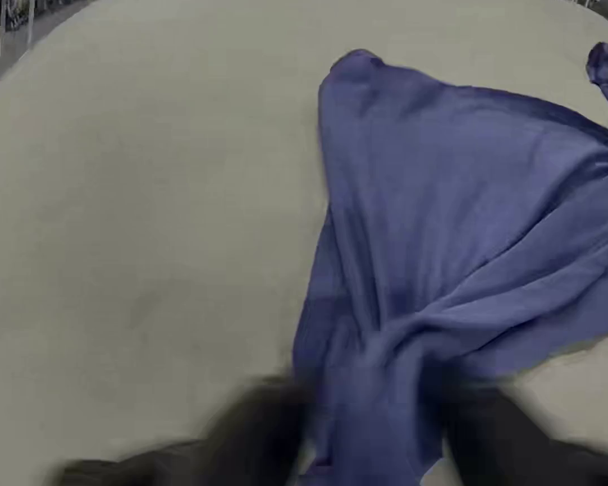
Pixel (295, 14) vs pixel (297, 162), which is nearer the lens?

pixel (297, 162)

Measured from the camera, is pixel (131, 5) farther than pixel (145, 175)?

Yes

I need the actual distance from pixel (145, 175) to pixel (131, 5), not the on-screen one. (Unit: meters) No need to be exact. Leave out the unit.

0.69

How far into the scene is pixel (278, 64), counting from the camera? (Unit: meters) No need to be exact. Leave out the unit.

0.31

How far does the camera sit from pixel (140, 253)? (Unit: meters) No need to be exact. Leave out the unit.

0.21

Report the point-to-point distance between pixel (140, 253) and pixel (295, 14). (Unit: meters) No need to be exact. Leave out the unit.

0.41

Give the depth of pixel (568, 53) relative to the camera. (Unit: meters) No need to be exact. Leave out the unit.

0.37

